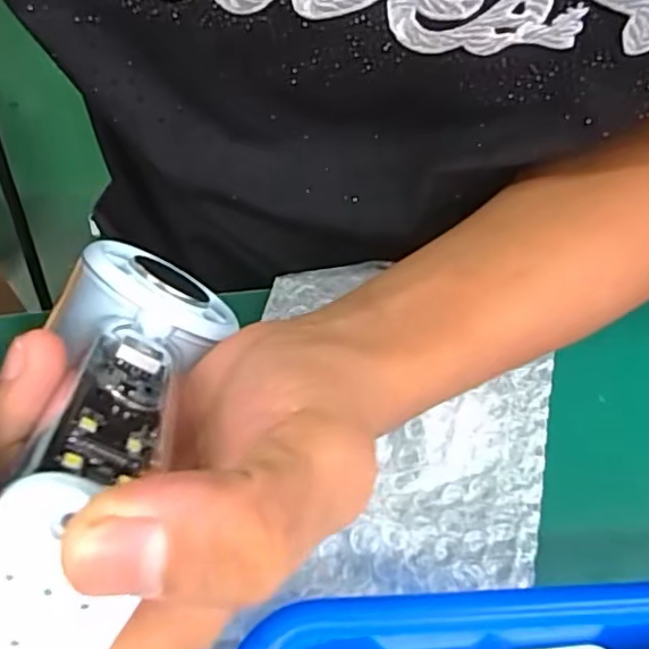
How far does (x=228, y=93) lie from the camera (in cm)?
25.1

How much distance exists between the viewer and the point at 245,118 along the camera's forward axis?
10.15 inches

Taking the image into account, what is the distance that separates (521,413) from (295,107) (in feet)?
0.486

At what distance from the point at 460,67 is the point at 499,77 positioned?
0.67 inches

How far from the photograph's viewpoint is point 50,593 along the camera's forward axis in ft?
0.357

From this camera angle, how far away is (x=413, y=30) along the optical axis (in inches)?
7.75

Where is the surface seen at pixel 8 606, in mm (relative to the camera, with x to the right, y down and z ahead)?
(-55, 49, 108)

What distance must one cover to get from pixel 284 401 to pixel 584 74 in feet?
0.503

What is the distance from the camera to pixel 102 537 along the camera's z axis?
0.318ft

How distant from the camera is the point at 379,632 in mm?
203

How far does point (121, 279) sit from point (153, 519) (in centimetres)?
11.2

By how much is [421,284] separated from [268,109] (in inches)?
3.92

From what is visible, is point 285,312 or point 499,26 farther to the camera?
point 285,312

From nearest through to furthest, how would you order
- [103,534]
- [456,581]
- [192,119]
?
[103,534] → [456,581] → [192,119]

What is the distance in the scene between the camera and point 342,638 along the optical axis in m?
0.202

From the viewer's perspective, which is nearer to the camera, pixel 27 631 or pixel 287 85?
pixel 27 631

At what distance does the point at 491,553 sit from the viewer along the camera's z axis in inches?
8.94

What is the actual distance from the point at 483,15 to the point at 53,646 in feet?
0.611

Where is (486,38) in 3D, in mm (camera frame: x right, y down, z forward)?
(48, -85, 195)

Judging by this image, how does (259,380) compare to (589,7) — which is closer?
(259,380)

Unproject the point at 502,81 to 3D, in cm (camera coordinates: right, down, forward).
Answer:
(5.9, -8.0, 21.7)

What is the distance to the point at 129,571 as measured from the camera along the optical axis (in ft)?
0.320

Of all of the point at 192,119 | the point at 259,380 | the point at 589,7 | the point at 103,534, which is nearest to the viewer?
the point at 103,534
